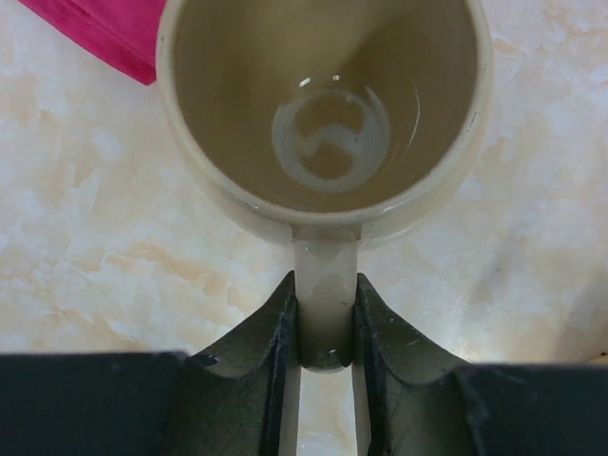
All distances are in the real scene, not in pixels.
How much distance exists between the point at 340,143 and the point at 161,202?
0.093 m

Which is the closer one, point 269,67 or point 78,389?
point 78,389

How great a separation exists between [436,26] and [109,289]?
19.1 cm

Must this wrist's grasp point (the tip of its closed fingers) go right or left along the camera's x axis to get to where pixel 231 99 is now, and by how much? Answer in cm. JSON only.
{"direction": "left", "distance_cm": 3.4}

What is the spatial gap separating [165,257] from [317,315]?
0.116m

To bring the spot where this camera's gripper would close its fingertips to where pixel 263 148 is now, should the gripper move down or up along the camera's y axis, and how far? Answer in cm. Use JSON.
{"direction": "up", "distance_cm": 5.3}

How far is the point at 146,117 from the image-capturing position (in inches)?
7.99

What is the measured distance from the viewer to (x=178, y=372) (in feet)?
0.125

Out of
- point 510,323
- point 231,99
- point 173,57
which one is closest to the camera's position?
point 173,57

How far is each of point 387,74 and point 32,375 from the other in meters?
0.153

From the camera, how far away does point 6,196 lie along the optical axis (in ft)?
0.707

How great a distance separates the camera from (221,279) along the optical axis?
20.7 centimetres

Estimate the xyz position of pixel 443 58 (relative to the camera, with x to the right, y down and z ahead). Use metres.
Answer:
(0.044, -0.054, 0.128)

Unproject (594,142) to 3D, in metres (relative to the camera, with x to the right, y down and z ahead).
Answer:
(0.134, -0.039, 0.180)

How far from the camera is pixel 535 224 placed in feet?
0.614

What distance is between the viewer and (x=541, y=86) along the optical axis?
18.1 cm

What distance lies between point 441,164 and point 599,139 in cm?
12.2

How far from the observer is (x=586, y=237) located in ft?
0.607

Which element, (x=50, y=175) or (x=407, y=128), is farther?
(x=50, y=175)

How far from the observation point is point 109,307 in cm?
21.6

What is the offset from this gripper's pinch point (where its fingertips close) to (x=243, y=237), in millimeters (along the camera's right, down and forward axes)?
(-38, -15, 55)

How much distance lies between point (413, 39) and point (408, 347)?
0.105m

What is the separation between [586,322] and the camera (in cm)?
18.9

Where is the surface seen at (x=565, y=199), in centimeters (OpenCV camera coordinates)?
(12.3, -1.3, 18.5)

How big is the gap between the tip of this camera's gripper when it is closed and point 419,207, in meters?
0.046

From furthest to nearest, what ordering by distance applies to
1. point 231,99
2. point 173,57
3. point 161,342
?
point 161,342, point 231,99, point 173,57

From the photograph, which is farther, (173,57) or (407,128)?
(407,128)
